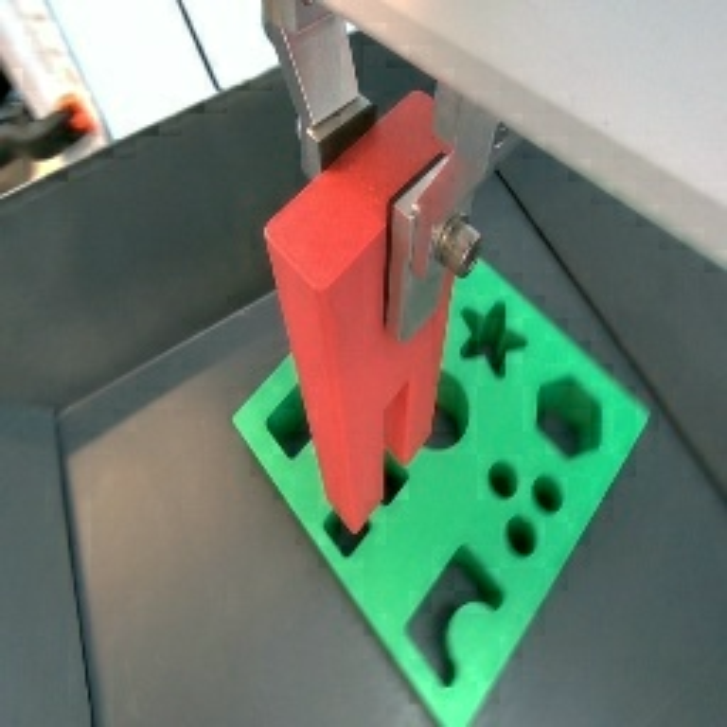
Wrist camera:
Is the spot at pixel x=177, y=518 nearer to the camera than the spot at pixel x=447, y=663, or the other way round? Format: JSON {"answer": "spot at pixel x=447, y=663"}
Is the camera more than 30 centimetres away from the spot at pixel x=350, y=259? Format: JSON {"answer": false}
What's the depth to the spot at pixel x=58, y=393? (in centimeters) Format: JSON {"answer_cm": 40.4}
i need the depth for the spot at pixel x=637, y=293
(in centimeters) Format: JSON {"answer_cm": 39.8}
